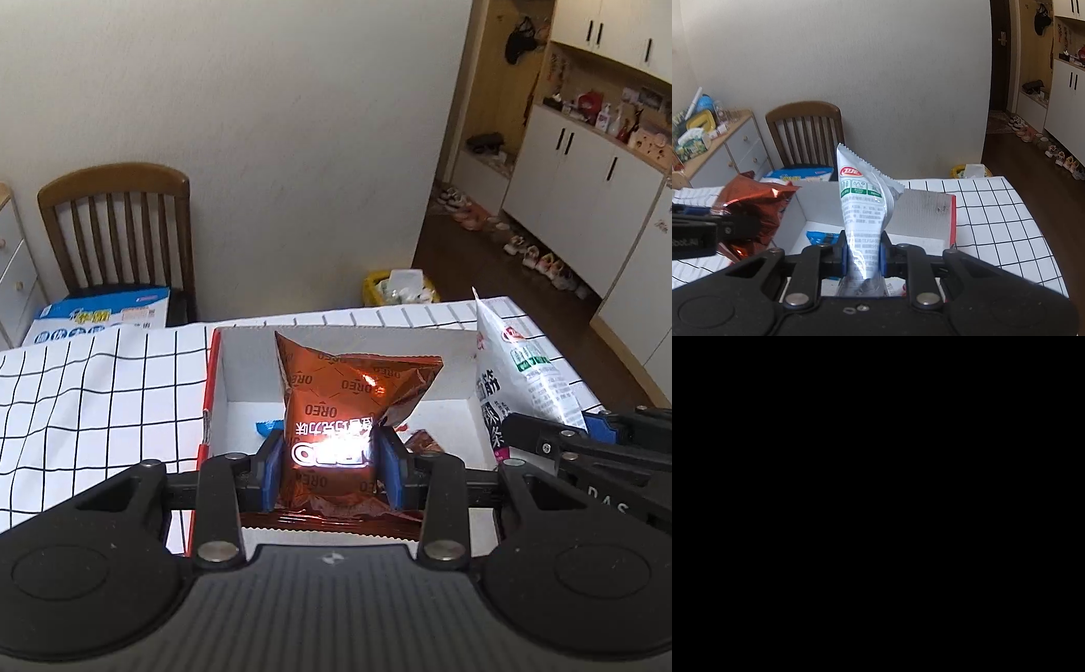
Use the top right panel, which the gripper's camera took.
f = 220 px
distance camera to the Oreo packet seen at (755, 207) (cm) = 16
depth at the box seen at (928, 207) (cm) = 33
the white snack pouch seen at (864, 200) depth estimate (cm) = 13
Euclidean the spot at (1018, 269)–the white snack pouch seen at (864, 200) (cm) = 33
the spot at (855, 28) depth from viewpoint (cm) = 85
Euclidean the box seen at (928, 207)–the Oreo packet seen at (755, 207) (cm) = 25
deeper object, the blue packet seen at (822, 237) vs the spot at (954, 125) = spot at (954, 125)
